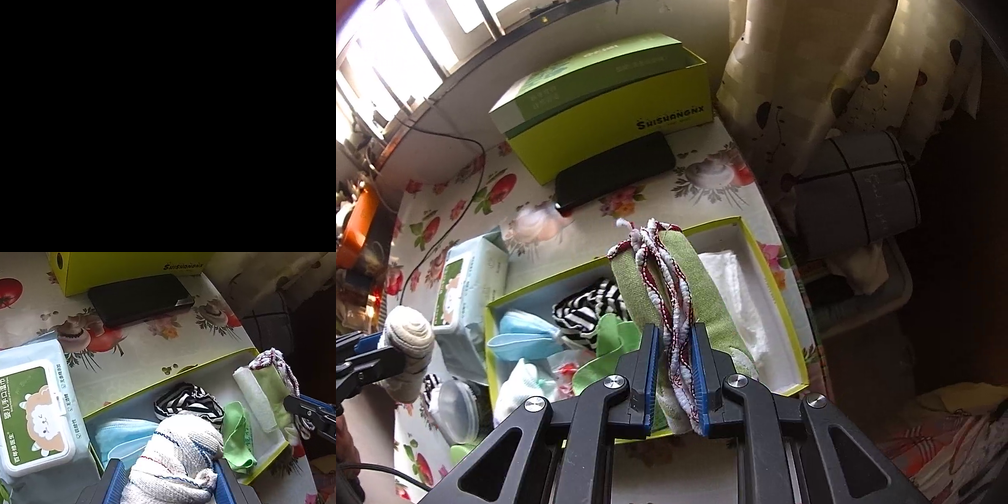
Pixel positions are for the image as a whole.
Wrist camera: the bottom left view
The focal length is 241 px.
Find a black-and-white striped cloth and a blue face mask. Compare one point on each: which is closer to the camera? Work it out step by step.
Black-and-white striped cloth: pixel (191, 402), depth ≈ 28.3 cm
Blue face mask: pixel (120, 441), depth ≈ 23.6 cm
Depths: 23.6 < 28.3
Closer: blue face mask
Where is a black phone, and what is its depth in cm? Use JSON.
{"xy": [142, 298], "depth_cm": 33.8}
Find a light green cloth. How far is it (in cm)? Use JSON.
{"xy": [240, 439], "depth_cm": 26.8}
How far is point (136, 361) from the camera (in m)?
0.308
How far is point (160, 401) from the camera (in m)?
0.285
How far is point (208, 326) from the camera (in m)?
0.382
